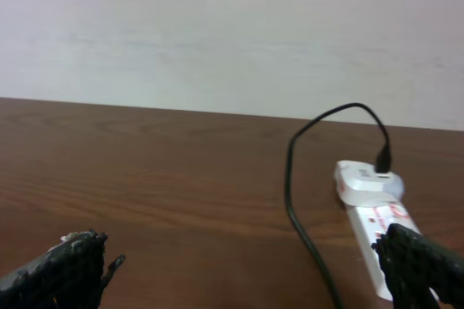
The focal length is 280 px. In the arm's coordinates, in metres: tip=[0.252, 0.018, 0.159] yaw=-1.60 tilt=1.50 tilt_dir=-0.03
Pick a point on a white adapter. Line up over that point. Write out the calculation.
White adapter: at (370, 191)
Where the gripper would land: below the picture
Offset right in the picture ≈ 0.159 m
Offset up in the picture ≈ 0.200 m
Picture right, in the arm's axes = (cos(yaw), sin(yaw)) = (cos(-1.60), sin(-1.60)) = (-0.029, -1.000)
Picture up, in the arm's axes = (-sin(yaw), cos(yaw)) = (1.000, -0.029)
Move = offset right × picture right + offset up × picture up = 0.159 × (-0.029, -1.000) + 0.200 × (1.000, -0.029) = (0.195, -0.165) m
New position = tip + move = (0.252, 0.018) + (0.195, -0.165) = (0.447, -0.147) m
Length of the move = √(0.195² + (-0.165)²) = 0.255 m
Already lined up (within 0.02 m)? 0.255 ≥ 0.02, so no
